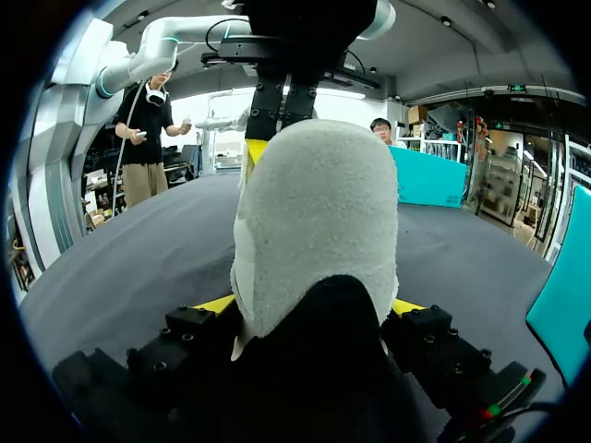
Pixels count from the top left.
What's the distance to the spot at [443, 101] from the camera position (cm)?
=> Somewhere near 285.4 cm.
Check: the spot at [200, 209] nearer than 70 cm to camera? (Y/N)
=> Y
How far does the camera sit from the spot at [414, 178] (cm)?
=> Close to 42.8 cm.
